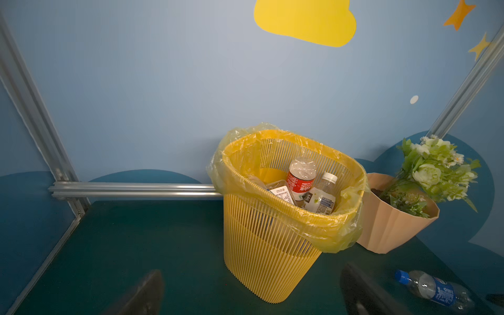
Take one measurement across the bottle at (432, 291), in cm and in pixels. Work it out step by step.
Real span ~ 5.9 cm
Edge pixels: (430, 299), (438, 278)
Span in the image = sqrt((438 - 430)**2 + (299 - 278)**2) = 22 px
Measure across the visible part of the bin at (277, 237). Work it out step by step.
Real span ~ 23.0 cm
Edge pixels: (232, 141), (322, 251)
Span in the image = sqrt((322 - 232)**2 + (251 - 141)**2) = 142 px
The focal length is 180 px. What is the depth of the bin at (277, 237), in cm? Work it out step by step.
Depth = focal length * real span / span in the image = 180 * 23.0 / 142 = 29.2 cm
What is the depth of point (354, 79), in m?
0.49
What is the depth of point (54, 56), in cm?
34.6
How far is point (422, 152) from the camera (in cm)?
47.3
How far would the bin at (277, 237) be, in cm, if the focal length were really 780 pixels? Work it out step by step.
Depth = focal length * real span / span in the image = 780 * 23.0 / 142 = 126.3 cm
